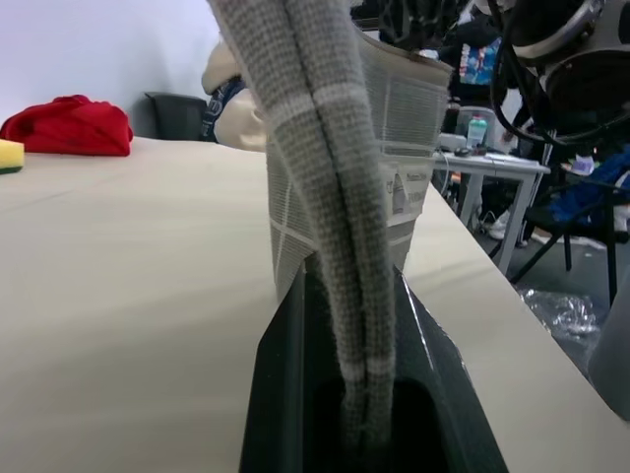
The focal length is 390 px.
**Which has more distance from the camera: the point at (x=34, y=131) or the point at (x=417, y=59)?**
Of the point at (x=417, y=59) and the point at (x=34, y=131), the one with the larger depth is the point at (x=34, y=131).

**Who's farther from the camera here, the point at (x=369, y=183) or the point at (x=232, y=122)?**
Between the point at (x=369, y=183) and the point at (x=232, y=122), the one lying at greater depth is the point at (x=232, y=122).

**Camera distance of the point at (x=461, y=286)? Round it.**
The camera sees the point at (x=461, y=286) at a depth of 11 inches.

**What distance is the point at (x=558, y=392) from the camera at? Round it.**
Relative to the camera, the point at (x=558, y=392) sits at a depth of 7 inches.

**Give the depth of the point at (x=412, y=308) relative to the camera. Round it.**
The camera sees the point at (x=412, y=308) at a depth of 3 inches.

